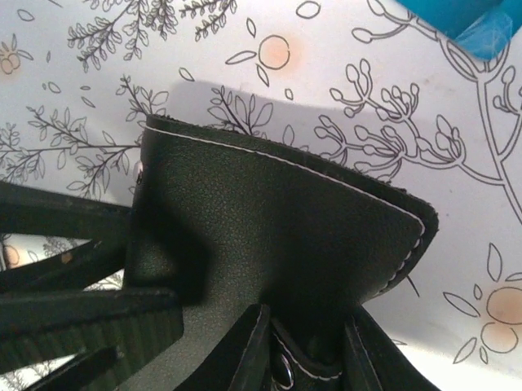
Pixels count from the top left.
[request] how far is the blue card in front of gripper along the direction its pointing
Use millimetres.
[reply] ~20 millimeters
[request] Which side of the fingers is the blue card on, and how far over in millimetres?
[reply] right by 39 millimeters
